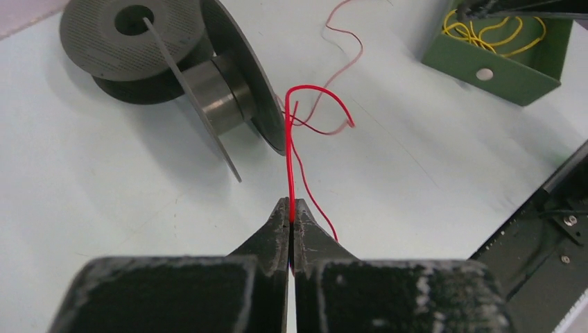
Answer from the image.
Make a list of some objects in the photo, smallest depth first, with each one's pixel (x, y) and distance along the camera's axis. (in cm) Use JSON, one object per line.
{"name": "black spool", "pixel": [110, 40], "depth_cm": 40.5}
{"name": "green box", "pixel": [521, 79], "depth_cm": 43.4}

